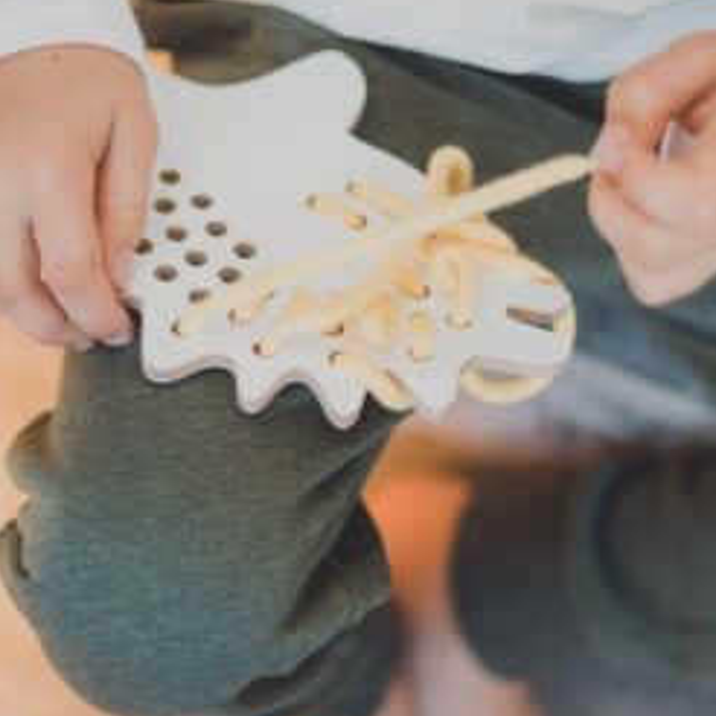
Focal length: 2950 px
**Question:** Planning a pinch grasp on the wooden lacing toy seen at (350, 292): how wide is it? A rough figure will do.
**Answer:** 12 cm

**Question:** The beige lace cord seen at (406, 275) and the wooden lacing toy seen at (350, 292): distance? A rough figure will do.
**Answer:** 2 cm

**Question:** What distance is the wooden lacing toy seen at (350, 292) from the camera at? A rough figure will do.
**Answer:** 99 cm

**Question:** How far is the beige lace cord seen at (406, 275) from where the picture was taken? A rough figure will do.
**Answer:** 100 cm

